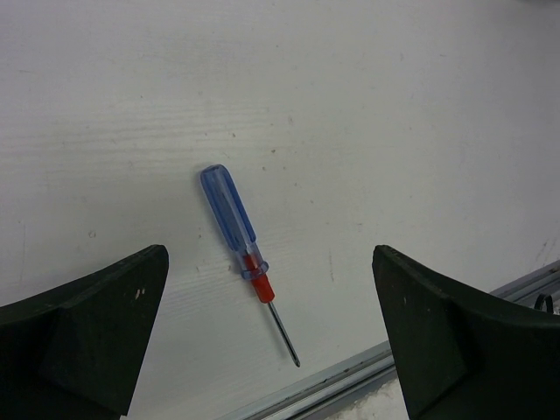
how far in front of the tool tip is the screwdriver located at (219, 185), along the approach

73 millimeters from the fingertips.

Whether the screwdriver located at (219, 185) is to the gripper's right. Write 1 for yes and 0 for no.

0

